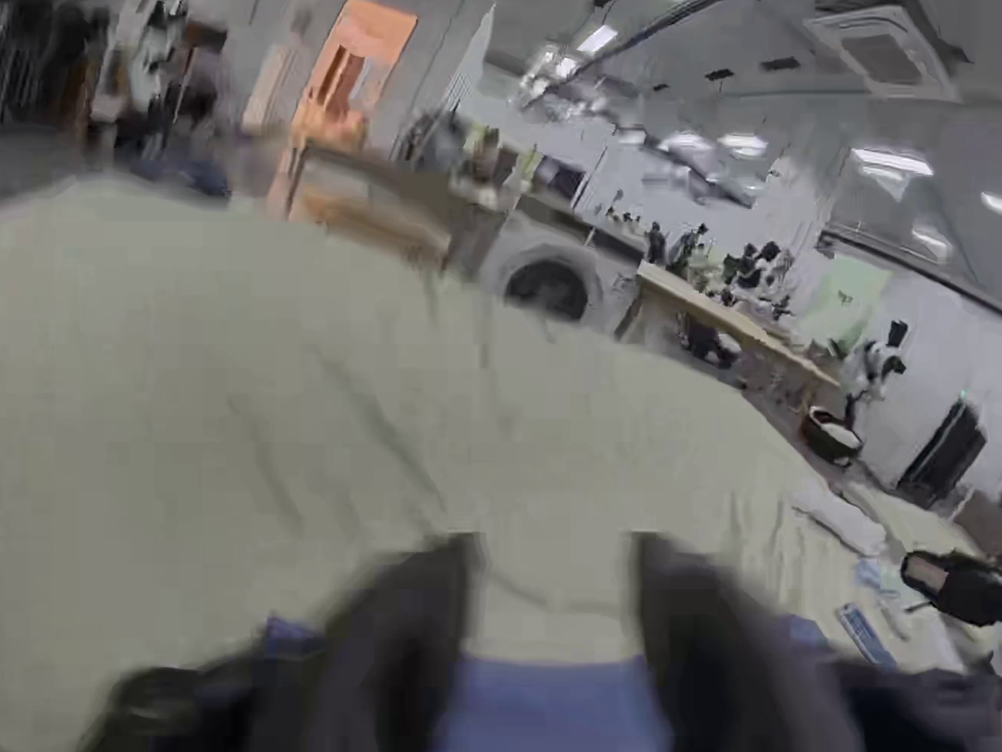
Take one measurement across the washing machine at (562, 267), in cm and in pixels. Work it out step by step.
True size ≈ 62.6 cm
Opposite edges: (496, 238), (632, 298)
Apparent size = √((632 − 496)² + (298 − 238)²) = 149 px
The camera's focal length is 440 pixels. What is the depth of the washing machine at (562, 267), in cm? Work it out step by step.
Depth = focal length × true size / apparent size = 440 × 62.6 / 149 = 184.9 cm
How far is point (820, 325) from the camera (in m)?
4.98
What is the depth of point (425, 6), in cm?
485.1
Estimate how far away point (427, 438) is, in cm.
51.5
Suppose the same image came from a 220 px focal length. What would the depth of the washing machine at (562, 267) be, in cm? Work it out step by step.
Depth = focal length × true size / apparent size = 220 × 62.6 / 149 = 92.4 cm
